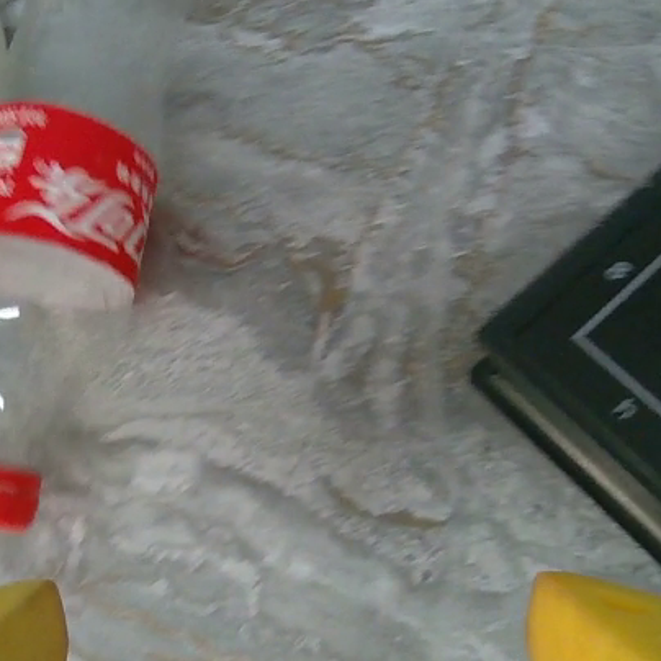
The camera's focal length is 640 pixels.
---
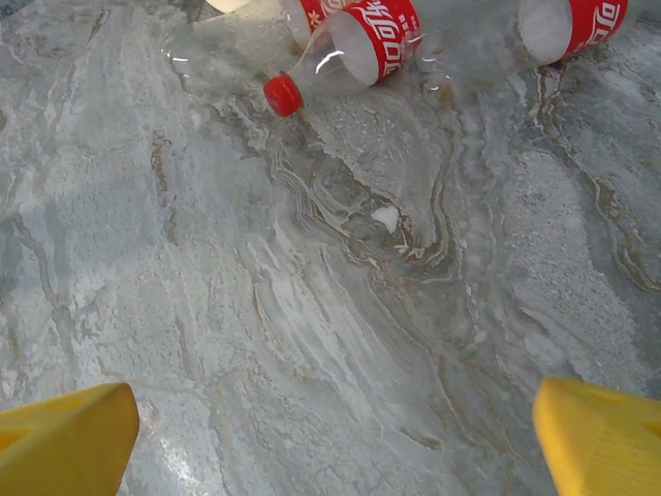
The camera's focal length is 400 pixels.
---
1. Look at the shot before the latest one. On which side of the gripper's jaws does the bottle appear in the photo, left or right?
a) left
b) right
a
